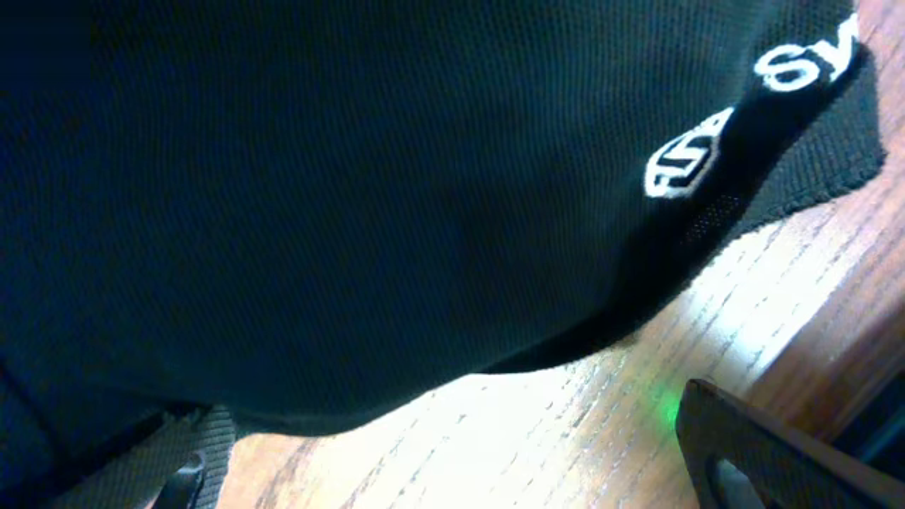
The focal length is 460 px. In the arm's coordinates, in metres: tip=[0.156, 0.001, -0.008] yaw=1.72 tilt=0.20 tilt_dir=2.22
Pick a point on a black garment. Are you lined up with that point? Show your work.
Black garment: at (347, 207)
Going straight down, the gripper lands at: (439, 389)
Error right in the image ≈ -0.018 m
Error up in the image ≈ 0.044 m
Image right, in the arm's axes = (cos(yaw), sin(yaw)) = (cos(1.72), sin(1.72)) = (-0.149, 0.989)
Image up, in the arm's axes = (-sin(yaw), cos(yaw)) = (-0.989, -0.149)
Move = error right × image right + error up × image up = -0.018 × (-0.149, 0.989) + 0.044 × (-0.989, -0.149) = (-0.041, -0.024) m
New position = tip + move = (0.156, 0.001) + (-0.041, -0.024) = (0.115, -0.023) m
Distance to move = √((-0.041)² + (-0.024)²) = 0.048 m
Lined up (within 0.02 m)? 0.048 ≥ 0.02, so no
